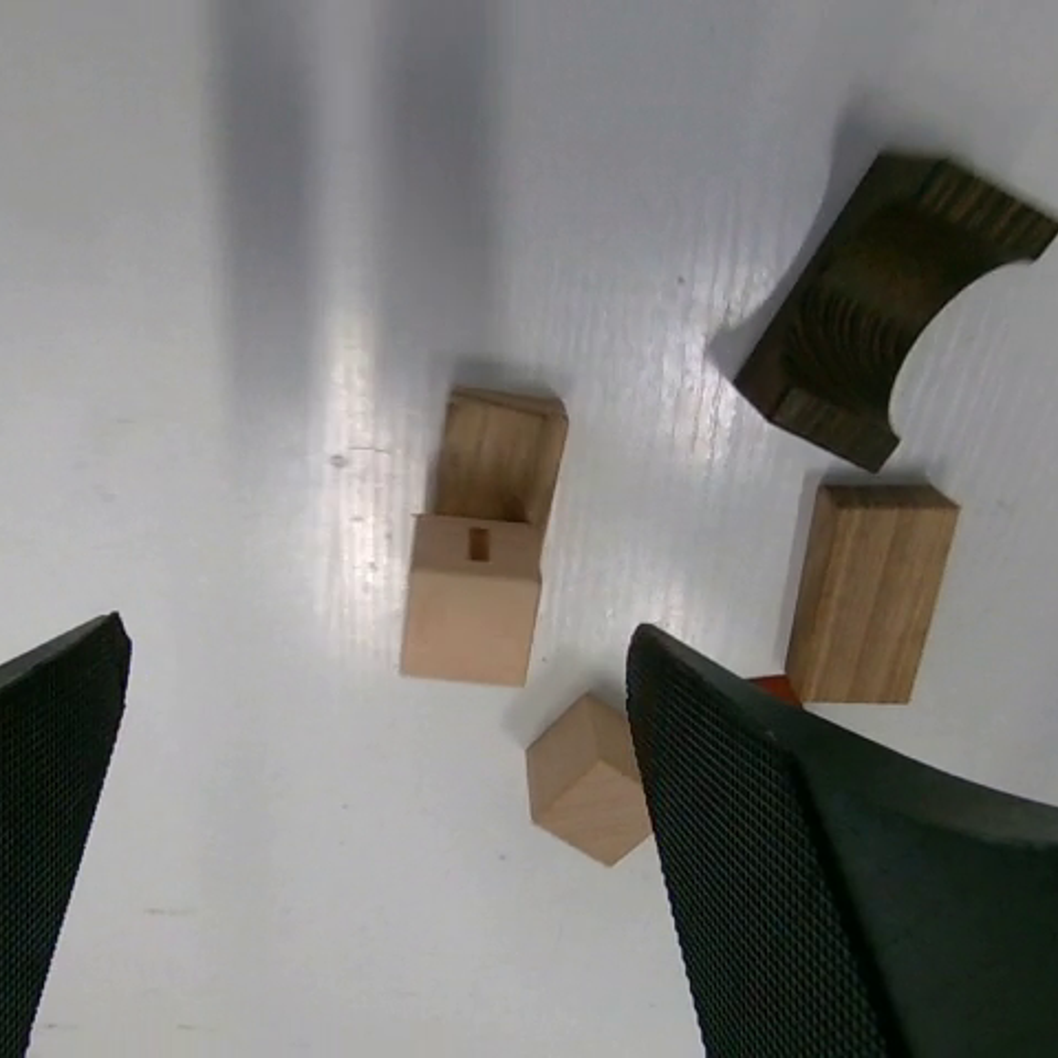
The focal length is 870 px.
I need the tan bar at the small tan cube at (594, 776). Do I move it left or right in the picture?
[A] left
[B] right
A

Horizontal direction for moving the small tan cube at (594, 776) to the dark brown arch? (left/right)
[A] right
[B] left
A

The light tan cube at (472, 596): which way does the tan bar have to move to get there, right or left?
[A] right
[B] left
B

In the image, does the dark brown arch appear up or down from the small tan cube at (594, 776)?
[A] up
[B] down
A

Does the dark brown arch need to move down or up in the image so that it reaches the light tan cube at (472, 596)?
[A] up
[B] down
B

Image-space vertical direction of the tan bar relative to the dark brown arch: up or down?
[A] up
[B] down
B

